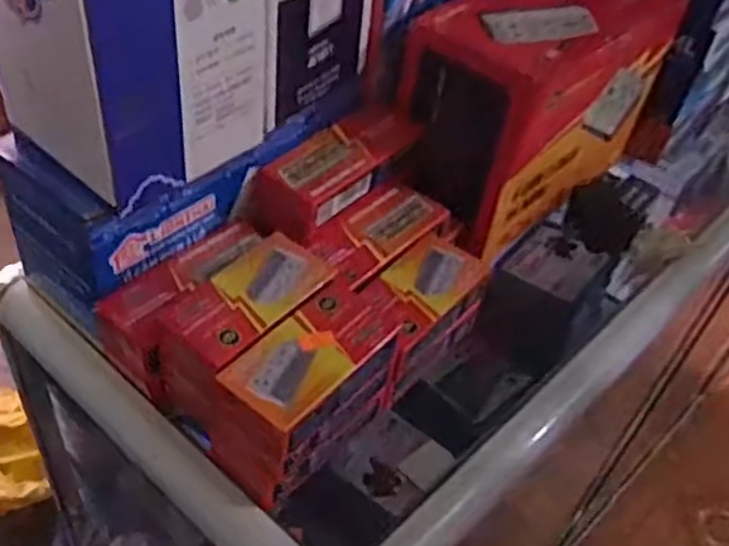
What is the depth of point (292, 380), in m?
0.459
